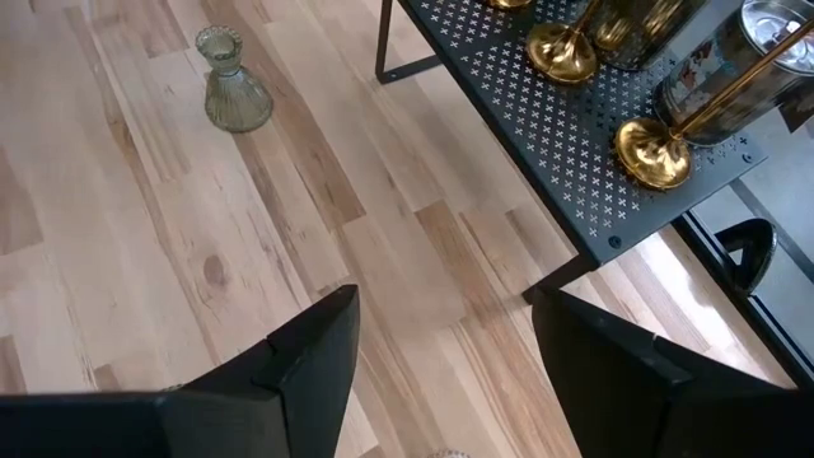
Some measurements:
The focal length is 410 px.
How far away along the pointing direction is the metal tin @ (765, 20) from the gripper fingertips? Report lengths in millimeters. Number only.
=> 228
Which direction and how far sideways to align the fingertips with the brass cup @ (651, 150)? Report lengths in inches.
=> 7.1 to the right
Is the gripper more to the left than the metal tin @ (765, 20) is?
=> Yes.
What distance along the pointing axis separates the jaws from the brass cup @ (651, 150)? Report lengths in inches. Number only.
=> 9.4
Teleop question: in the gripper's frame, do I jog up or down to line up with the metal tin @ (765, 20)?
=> up
